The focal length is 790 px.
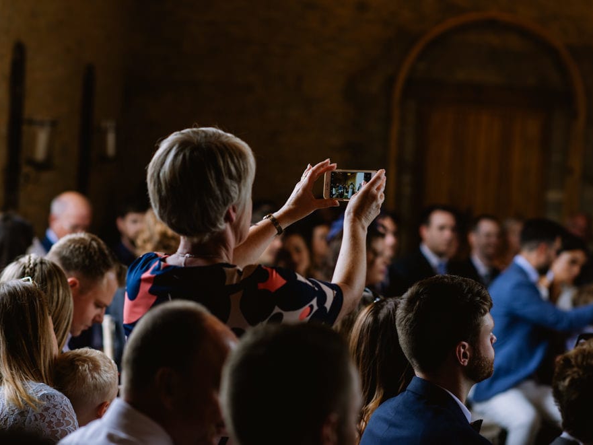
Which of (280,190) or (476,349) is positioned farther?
(280,190)

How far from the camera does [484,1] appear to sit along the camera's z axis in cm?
903

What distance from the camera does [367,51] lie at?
354 inches

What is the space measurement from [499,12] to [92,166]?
4865 millimetres

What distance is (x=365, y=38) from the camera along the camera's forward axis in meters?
8.99

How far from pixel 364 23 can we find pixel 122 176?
323 cm

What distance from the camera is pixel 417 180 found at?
30.1 feet

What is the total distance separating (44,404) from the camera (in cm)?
196

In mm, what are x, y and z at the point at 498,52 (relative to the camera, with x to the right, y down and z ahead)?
(2352, -1976, 9146)

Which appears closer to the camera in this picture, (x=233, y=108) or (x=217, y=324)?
(x=217, y=324)

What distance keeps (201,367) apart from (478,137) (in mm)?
8400

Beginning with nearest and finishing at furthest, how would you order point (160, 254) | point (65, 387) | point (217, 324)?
point (217, 324)
point (160, 254)
point (65, 387)

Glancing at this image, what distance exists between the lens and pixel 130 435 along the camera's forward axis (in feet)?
4.26

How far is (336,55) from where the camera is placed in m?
8.98

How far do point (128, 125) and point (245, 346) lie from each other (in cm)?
803

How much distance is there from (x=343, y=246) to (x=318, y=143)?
24.0 feet

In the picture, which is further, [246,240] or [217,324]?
[246,240]

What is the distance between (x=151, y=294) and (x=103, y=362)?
2.28 ft

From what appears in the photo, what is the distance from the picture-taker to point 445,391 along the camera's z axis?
2.05 m

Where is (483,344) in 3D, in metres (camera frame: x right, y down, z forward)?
(0.50, 0.33, 2.10)

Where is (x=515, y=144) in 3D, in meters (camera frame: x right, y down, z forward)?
(2.60, -0.93, 9.31)

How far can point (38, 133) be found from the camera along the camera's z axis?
6.24 m

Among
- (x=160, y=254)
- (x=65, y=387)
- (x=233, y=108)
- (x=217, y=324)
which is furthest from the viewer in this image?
(x=233, y=108)
